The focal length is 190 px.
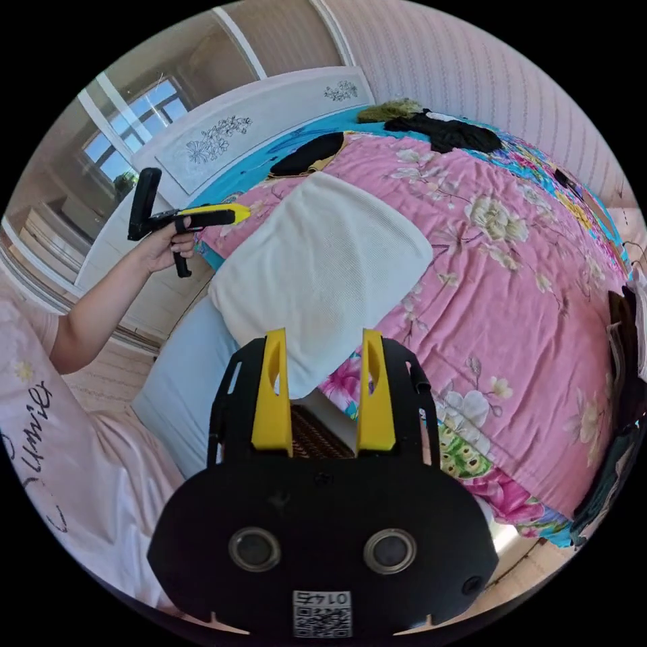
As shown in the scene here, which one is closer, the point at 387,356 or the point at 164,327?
the point at 387,356

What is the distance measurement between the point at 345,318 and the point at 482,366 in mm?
170

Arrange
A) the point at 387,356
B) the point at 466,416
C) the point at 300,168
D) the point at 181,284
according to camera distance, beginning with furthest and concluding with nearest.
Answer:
the point at 181,284 > the point at 300,168 > the point at 466,416 > the point at 387,356

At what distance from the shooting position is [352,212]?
196 mm

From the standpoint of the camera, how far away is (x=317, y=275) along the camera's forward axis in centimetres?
20.6

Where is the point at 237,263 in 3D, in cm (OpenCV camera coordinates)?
(-12.8, -9.7, 24.6)

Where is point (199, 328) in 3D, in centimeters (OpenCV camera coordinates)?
(-21.5, -0.3, 27.9)

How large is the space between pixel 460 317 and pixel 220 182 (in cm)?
103.6

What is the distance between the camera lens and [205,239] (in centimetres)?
46.6

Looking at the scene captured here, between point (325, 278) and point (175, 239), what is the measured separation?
0.260 m

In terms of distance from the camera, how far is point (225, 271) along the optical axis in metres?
0.252

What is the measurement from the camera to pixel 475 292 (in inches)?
7.92

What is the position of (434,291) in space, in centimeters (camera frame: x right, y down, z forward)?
(14.3, -5.1, 22.0)

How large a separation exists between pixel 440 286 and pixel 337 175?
14.97 inches

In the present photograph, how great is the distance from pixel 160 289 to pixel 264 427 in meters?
1.335

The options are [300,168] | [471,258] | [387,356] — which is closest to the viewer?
[387,356]

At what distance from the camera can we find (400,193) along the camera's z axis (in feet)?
1.018

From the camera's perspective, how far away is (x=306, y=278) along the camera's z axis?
21.0cm

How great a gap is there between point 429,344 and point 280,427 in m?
0.194

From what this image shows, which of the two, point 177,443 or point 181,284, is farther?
point 181,284

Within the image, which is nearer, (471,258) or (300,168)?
(471,258)

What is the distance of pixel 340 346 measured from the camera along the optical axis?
0.669 ft

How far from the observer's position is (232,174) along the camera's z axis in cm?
63.5
